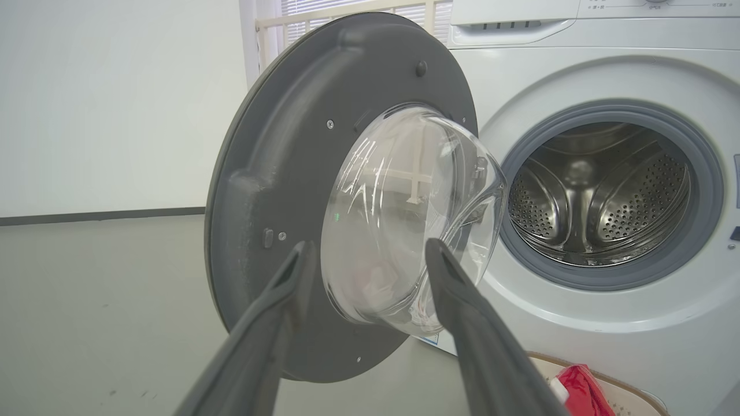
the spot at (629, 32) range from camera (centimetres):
37.6
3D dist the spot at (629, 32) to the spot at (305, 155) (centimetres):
48.4
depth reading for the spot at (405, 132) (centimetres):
30.0
